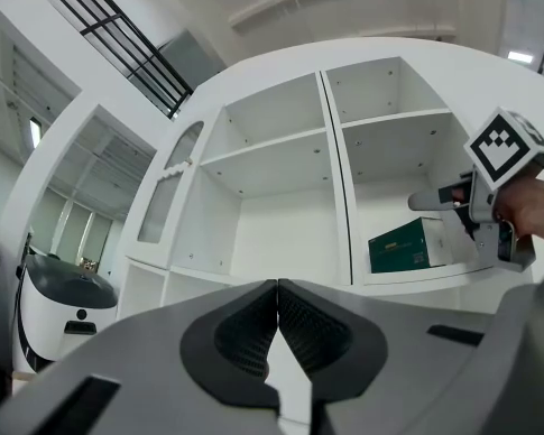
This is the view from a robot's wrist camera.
Which is farther from the spot the photo was taken from, point (331, 138) or point (288, 228)?
point (288, 228)
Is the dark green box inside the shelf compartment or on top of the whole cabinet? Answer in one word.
Inside
Tell me by how much point (171, 138) is farther from the camera than point (368, 179). Measure in millimeters. A rough figure will do. Just the number.
992
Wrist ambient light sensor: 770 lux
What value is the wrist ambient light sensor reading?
770 lux
Give the depth of point (352, 267) relative to the camera. Measure in millimeters. A rough figure will do. Just the number.
220
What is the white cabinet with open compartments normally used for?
It is normally used for storing or displaying things.
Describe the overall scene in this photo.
A gripper with black ribbed fingers points toward a white shelving unit that is mostly empty apart from a dark green and white box. On the right, a hand holds another device bearing a black and white square marker. A white appliance with a dark top stands on the left, and the room has a high pale ceiling.
Tell me: point (269, 102) or the pack at pixel (411, 247), which is nearer the camera?
pack at pixel (411, 247)
